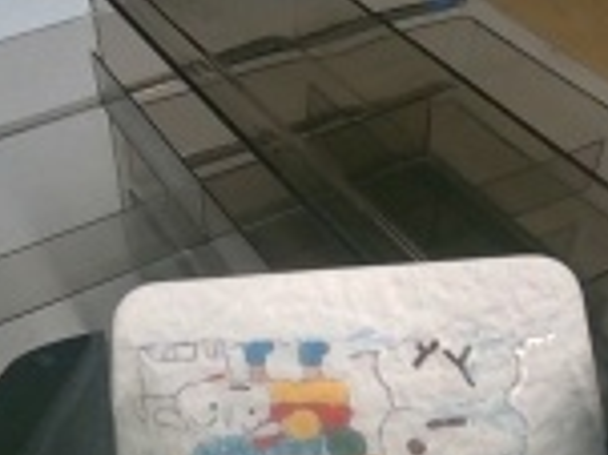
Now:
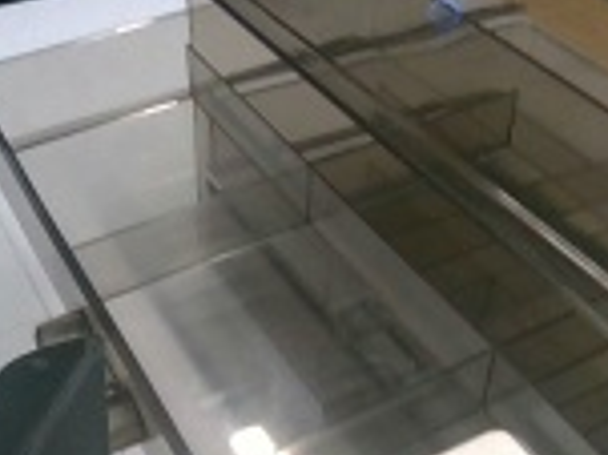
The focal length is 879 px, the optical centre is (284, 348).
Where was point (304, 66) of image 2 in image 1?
[194, 77]
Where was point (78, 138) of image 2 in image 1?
out of view
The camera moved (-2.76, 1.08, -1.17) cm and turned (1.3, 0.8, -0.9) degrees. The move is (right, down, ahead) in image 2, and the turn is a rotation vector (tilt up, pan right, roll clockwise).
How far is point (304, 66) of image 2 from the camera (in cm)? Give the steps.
Same point in image 1: (194, 77)
Lens distortion: small
With the camera's turn undone = (194, 77) rotated by (-1.3, -0.8, 0.9) degrees = (186, 97)
Disparity in x = 186 − 304 = -118 px
Pixels from centre = 186 − 284 = -98 px
Depth = (focal length × move right − pixels from centre × move ahead) / disparity = (879 × (-2.76) − (-98) × (-1.17)) / (-118) = (-2426.04 − 114.66) / (-118) = -2540.7 / (-118) = 21.5 cm
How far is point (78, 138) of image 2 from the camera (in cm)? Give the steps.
Same point in image 1: out of view, so can't triangulate
Depth by eye ≈ 25.8 cm
